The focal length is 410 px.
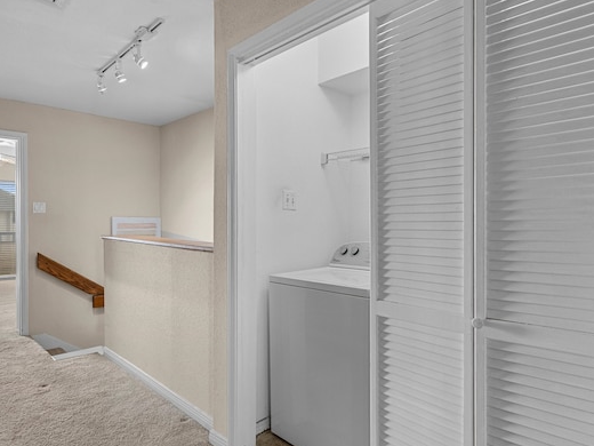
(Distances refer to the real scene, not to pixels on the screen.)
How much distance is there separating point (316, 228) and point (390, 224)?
1144mm

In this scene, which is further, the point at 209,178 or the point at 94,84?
the point at 209,178

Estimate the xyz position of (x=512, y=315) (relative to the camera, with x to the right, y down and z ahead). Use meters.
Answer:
(0.58, 0.25, 1.11)

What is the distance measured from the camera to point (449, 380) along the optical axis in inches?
49.1

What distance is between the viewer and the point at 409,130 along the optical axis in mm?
1359

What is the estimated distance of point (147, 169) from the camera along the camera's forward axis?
16.6ft

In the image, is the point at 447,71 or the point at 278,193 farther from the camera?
the point at 278,193

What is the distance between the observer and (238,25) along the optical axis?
2.01 meters

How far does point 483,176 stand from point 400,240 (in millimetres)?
346

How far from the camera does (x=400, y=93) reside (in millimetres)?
1383

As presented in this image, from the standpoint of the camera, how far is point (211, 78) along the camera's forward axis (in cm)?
347

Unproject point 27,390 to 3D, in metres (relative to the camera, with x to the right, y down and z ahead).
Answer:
(-1.82, 1.13, 2.73)

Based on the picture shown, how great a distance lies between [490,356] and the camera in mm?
1149

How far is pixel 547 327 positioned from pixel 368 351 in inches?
32.4

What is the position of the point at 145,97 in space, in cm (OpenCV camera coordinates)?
(-147, -122, 397)

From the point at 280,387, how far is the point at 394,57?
66.6 inches

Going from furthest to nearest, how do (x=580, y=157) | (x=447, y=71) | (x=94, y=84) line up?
(x=94, y=84) → (x=447, y=71) → (x=580, y=157)

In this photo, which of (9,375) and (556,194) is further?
(9,375)

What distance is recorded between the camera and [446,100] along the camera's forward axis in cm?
125

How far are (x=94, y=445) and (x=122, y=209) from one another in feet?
10.5

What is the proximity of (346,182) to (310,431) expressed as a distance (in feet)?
4.92

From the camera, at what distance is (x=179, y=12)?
91.0 inches

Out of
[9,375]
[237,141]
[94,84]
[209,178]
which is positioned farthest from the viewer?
[209,178]
